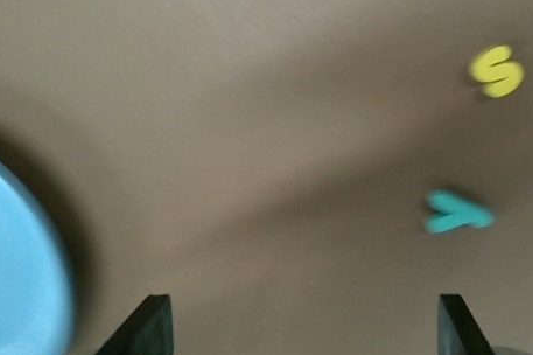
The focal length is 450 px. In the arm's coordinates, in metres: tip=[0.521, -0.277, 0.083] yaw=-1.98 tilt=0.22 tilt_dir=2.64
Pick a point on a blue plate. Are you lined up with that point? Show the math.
Blue plate: at (16, 326)
Spot straight below the gripper: (319, 196)
Gap right in the image ≈ -0.181 m
Gap up in the image ≈ -0.076 m
Image right, in the arm's axes = (cos(yaw), sin(yaw)) = (cos(-1.98), sin(-1.98)) = (-0.398, -0.917)
Image up, in the arm's axes = (-sin(yaw), cos(yaw)) = (0.917, -0.398)
Move = gap right · image right + gap up · image up = -0.181 · (-0.398, -0.917) + (-0.076) · (0.917, -0.398) = (0.002, 0.196) m
New position = tip + move = (0.521, -0.277) + (0.002, 0.196) = (0.523, -0.081) m
Distance to move = √(0.002² + 0.196²) = 0.196 m
Lined up (within 0.02 m)? 0.196 ≥ 0.02, so no
